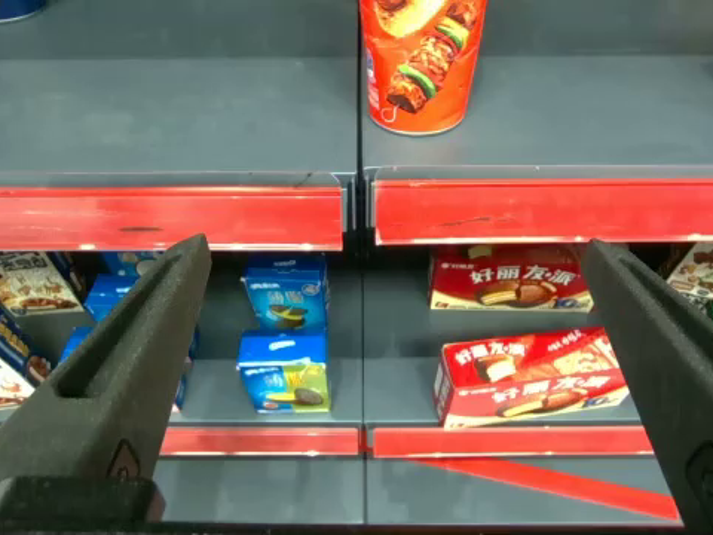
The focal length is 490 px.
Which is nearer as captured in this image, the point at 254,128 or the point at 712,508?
the point at 712,508

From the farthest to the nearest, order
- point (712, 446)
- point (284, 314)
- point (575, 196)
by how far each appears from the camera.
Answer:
point (284, 314) → point (575, 196) → point (712, 446)

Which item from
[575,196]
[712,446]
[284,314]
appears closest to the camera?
[712,446]

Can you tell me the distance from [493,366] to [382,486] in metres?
0.344

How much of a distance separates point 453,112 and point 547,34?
0.157 m

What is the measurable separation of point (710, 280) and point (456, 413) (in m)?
0.365

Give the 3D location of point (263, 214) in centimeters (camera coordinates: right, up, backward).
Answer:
(-5.8, 3.3, -30.7)

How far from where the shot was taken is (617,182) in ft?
0.971

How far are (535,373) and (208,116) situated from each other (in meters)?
0.421

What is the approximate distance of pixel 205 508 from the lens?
0.789m

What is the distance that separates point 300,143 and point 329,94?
0.189 feet

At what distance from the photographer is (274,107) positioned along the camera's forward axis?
13.93 inches

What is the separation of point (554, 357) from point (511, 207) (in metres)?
0.306

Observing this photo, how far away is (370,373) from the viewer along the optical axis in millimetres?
651

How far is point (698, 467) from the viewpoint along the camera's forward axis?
0.080 meters

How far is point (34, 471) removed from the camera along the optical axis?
2.54 inches

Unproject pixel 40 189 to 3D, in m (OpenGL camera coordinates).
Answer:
(-0.197, 0.049, -0.307)

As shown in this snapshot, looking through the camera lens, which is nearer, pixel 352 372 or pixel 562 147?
pixel 562 147

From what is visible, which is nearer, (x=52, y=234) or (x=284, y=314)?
(x=52, y=234)

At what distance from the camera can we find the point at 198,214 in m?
0.308

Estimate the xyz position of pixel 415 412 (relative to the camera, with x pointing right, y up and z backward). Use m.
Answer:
(0.074, -0.184, -0.618)

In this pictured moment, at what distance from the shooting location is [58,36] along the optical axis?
16.53 inches

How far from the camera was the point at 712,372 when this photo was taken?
3.20 inches
